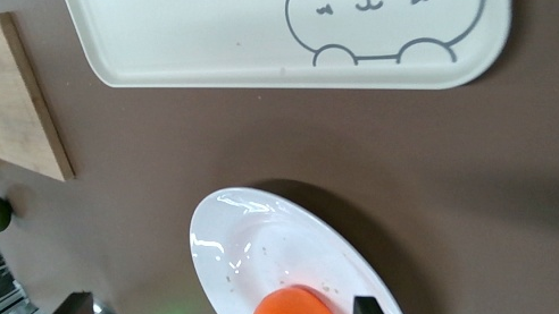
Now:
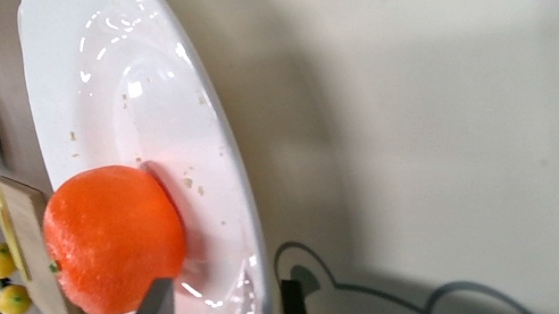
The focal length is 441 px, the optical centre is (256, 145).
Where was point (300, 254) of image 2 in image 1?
out of view
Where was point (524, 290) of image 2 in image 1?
out of view
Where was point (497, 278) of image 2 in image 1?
out of view
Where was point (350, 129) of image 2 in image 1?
out of view
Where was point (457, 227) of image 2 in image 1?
out of view
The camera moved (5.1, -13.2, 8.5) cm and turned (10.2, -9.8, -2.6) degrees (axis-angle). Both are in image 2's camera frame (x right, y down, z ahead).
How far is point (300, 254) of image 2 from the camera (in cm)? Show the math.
Same point in image 1: out of view, so can't triangulate
Depth by eye ≈ 16.5 cm
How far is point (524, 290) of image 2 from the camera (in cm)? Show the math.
Same point in image 1: out of view, so can't triangulate
Depth by eye ≈ 10.2 cm
